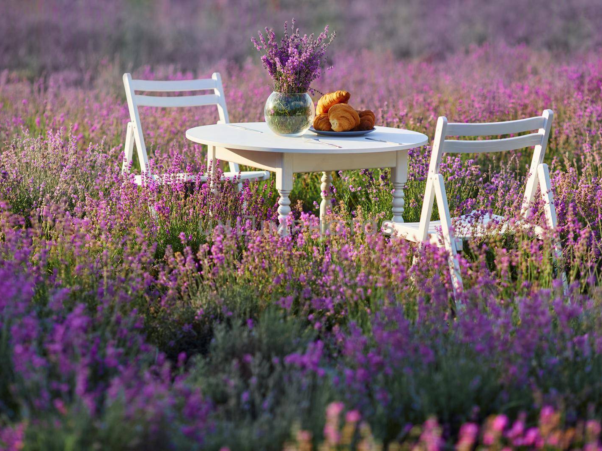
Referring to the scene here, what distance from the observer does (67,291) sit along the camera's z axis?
15.8 feet

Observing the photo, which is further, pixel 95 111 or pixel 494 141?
pixel 95 111

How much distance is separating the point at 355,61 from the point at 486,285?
14.7m

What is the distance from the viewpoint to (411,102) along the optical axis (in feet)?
43.5

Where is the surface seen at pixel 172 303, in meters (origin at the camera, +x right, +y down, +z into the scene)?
(-0.50, 0.30, 5.60)

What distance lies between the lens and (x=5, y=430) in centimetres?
326

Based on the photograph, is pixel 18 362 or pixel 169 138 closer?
pixel 18 362

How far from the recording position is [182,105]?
9731mm

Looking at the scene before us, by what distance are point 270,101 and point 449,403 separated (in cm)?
359

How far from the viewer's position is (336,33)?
92.3ft

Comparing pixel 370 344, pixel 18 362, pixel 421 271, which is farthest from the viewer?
pixel 421 271

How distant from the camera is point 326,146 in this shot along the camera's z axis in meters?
6.75

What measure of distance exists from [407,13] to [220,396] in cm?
2683

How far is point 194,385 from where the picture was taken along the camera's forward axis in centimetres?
427

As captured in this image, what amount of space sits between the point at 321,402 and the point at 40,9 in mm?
22298

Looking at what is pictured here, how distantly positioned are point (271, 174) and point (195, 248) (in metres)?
2.42

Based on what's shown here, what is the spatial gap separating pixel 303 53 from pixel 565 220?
1735 millimetres

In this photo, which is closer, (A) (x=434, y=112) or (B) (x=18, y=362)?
(B) (x=18, y=362)

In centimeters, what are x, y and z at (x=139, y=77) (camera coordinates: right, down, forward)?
(-195, -178, 1734)

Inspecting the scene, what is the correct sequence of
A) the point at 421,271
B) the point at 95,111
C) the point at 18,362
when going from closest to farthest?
the point at 18,362 → the point at 421,271 → the point at 95,111

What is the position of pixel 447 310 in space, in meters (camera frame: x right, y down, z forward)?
(0.54, 0.32, 5.33)

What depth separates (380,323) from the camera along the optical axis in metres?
4.63

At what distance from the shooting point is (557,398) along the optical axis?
3.87m
